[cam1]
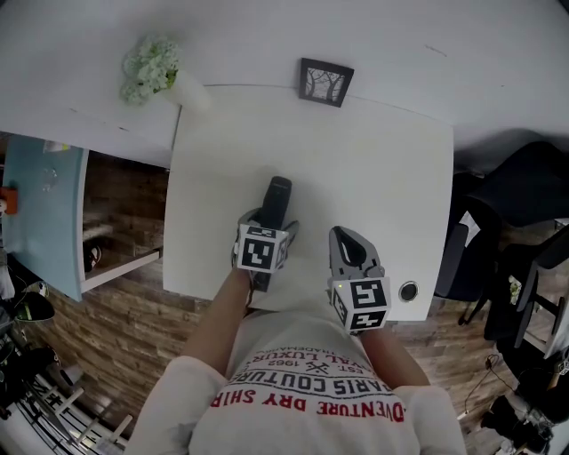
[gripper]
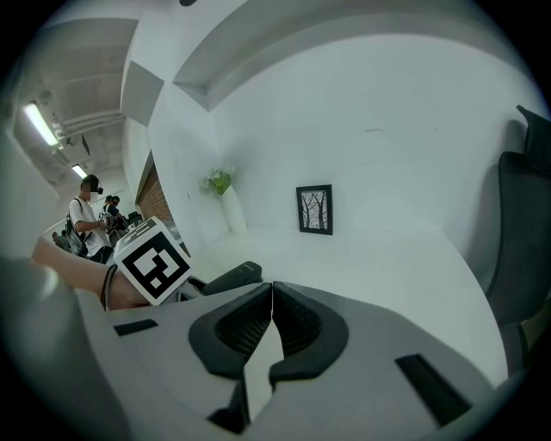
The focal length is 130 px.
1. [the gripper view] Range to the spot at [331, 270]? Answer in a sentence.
The camera sees the spot at [331, 270] at a depth of 271mm.
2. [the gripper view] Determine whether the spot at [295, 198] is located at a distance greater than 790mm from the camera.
No
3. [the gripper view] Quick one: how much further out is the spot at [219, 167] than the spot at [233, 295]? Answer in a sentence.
Relative to the spot at [233, 295], the spot at [219, 167] is further back by 456mm.
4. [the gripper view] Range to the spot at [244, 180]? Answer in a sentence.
The estimated depth of the spot at [244, 180] from the camera is 511mm.
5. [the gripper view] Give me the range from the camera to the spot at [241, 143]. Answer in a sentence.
In camera coordinates, the spot at [241, 143] has a depth of 449mm.
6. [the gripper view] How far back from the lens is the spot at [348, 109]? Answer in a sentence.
From where the picture was taken, the spot at [348, 109] is about 252mm away.
